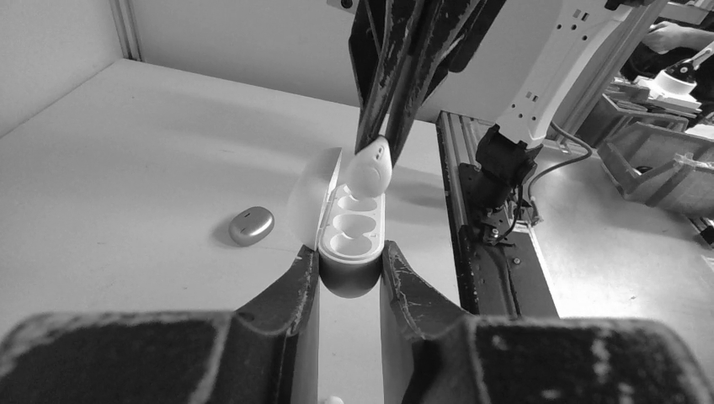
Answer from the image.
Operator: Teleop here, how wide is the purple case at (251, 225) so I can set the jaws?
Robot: ~2.5 inches
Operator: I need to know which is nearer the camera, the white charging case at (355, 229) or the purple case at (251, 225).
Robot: The white charging case
